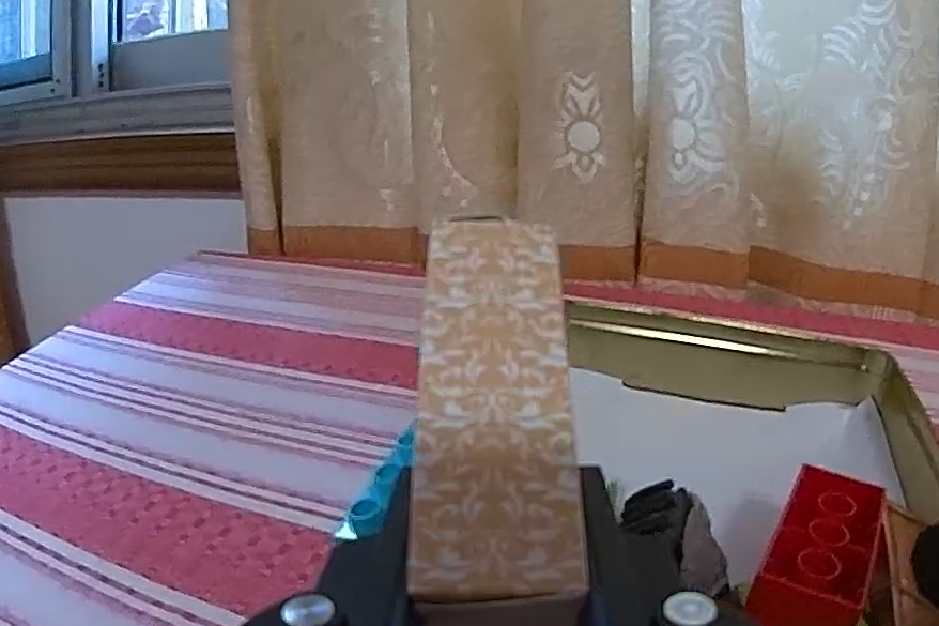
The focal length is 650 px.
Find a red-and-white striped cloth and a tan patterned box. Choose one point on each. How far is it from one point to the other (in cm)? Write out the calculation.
Red-and-white striped cloth: pixel (152, 476), depth ≈ 26.4 cm
Tan patterned box: pixel (496, 500), depth ≈ 9.3 cm
Offset across the image ≈ 16.5 cm
Depth offset = 26.4 − 9.3 = 17.1 cm
Distance = √(offset across the image² + depth offset²) = √(16.5² + 17.1²) = 23.8 cm
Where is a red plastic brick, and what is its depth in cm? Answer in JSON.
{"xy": [817, 568], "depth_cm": 15.6}
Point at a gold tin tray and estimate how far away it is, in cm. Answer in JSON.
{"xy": [657, 350], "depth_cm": 34.3}
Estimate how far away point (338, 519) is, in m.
0.25
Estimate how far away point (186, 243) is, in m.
0.63
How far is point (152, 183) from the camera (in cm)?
60.8
